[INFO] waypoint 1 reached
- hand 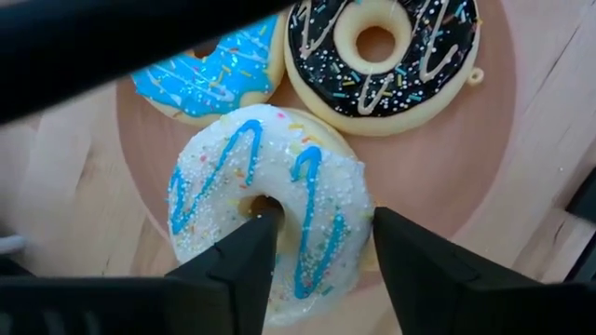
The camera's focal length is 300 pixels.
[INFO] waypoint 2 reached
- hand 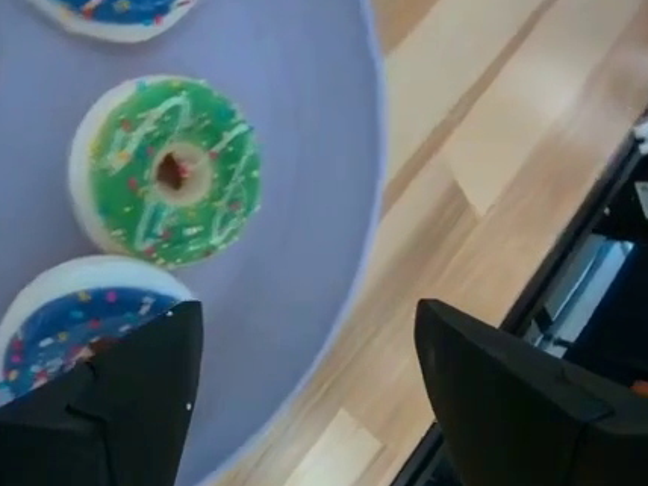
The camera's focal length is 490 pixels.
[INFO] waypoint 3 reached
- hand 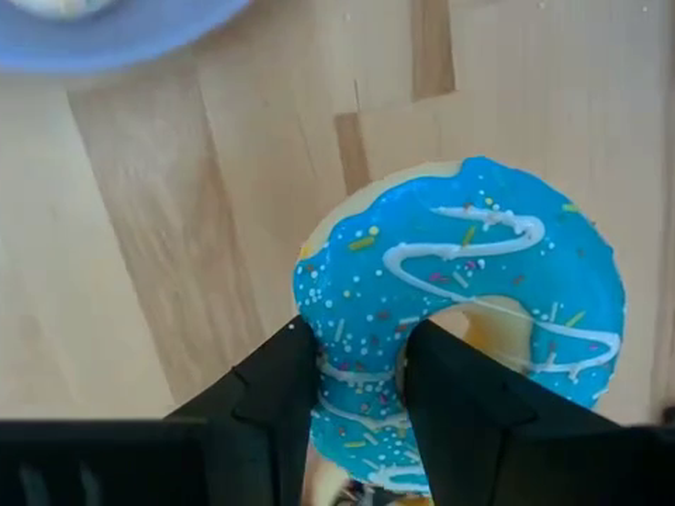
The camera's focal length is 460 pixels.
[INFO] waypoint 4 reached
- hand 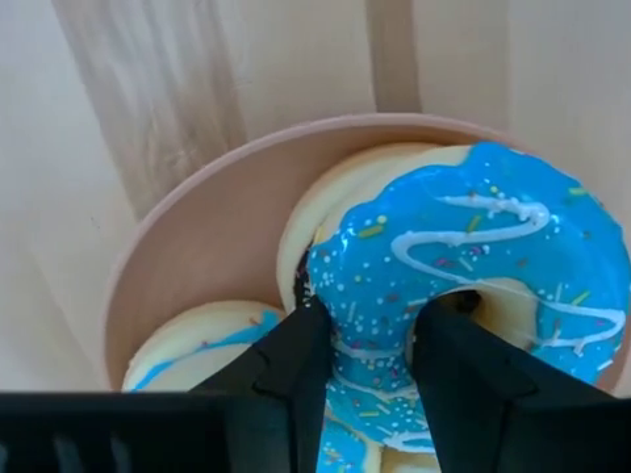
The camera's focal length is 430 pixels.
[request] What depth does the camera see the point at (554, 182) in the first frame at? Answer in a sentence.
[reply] It's 0.141 m away.
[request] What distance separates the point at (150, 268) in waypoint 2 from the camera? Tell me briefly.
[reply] Roughly 0.114 m.
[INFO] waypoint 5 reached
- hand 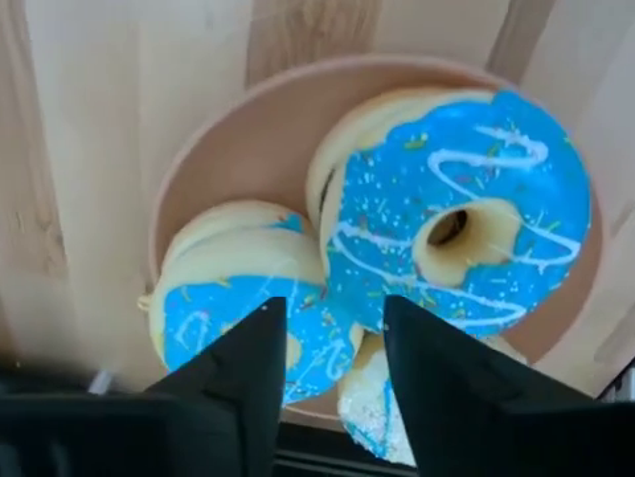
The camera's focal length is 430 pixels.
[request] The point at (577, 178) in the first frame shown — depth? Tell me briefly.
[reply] Close to 0.139 m.
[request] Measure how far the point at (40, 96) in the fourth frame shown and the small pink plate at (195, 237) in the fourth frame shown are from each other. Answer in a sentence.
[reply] I'd say 0.063 m.
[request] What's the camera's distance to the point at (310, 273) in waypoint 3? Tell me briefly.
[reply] Approximately 0.096 m.
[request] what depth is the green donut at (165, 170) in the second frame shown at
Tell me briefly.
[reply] Roughly 0.115 m.
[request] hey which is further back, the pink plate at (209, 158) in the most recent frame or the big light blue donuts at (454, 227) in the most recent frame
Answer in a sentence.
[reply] The pink plate is further.
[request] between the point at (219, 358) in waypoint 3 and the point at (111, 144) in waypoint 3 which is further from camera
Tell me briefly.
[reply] Looks like the point at (219, 358) in waypoint 3.
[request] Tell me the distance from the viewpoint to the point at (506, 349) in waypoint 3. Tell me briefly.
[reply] 0.101 m from the camera.
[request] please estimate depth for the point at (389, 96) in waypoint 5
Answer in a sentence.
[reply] I'd say 0.156 m.
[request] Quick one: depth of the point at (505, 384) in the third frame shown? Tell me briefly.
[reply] Around 0.070 m.
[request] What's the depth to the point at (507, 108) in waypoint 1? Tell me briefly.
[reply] Roughly 0.144 m from the viewpoint.
